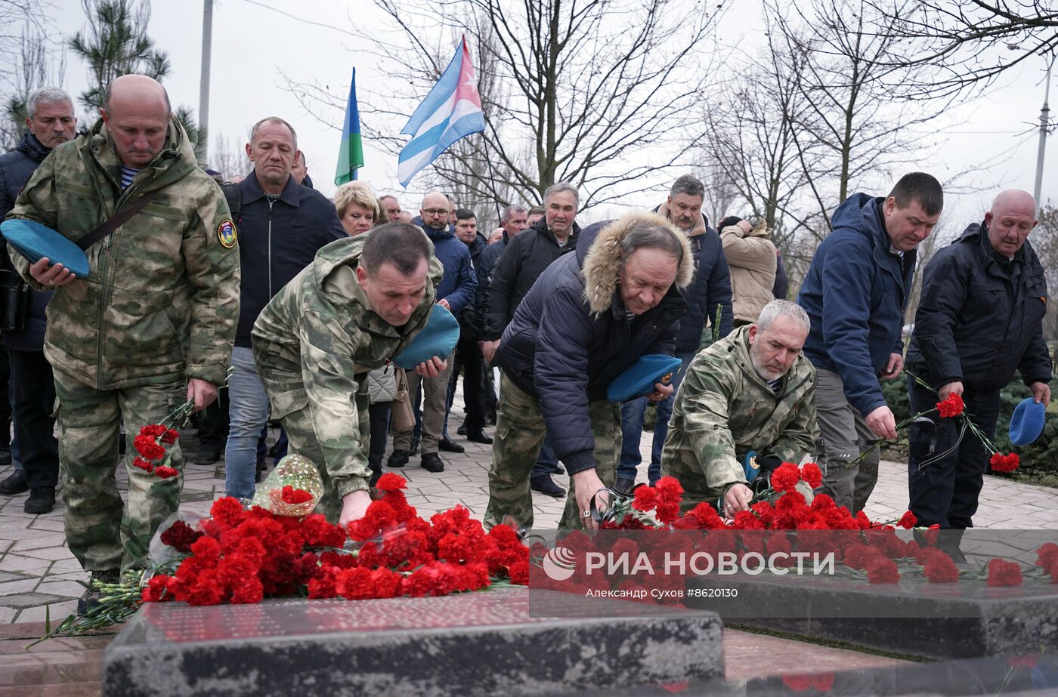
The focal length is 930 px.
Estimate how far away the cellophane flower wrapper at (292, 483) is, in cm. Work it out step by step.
Endpoints: (255, 491), (323, 491)
True size ≈ 21.6 cm
Size in the image = 323 − 255 = 68 px
Depth = focal length × true size ÷ size in the image = 930 × 21.6 ÷ 68 = 295.4 cm
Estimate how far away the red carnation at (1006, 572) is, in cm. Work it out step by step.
Endpoints: (987, 572), (1021, 572)
True size ≈ 12.1 cm
Size in the image = 1021 − 987 = 34 px
Depth = focal length × true size ÷ size in the image = 930 × 12.1 ÷ 34 = 331.0 cm
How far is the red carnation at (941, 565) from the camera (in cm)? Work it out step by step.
Endpoints: (923, 570), (958, 570)
True size ≈ 12.6 cm
Size in the image = 958 − 923 = 35 px
Depth = focal length × true size ÷ size in the image = 930 × 12.6 ÷ 35 = 334.8 cm
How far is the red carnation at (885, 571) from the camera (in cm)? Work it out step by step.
Endpoints: (867, 575), (900, 575)
True size ≈ 11.6 cm
Size in the image = 900 − 867 = 33 px
Depth = focal length × true size ÷ size in the image = 930 × 11.6 ÷ 33 = 326.9 cm
